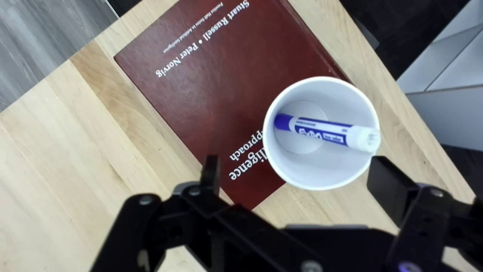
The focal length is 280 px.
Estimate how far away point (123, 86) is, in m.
0.36
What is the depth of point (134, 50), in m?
0.32
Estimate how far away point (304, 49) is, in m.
0.31
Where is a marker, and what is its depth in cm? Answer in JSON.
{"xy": [315, 130], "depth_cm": 21.4}
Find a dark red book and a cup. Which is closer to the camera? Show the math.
Dark red book: at (211, 83), depth: about 31.9 cm
Cup: at (320, 172), depth: about 23.6 cm
Compare the depths: 23.6 < 31.9
Answer: cup
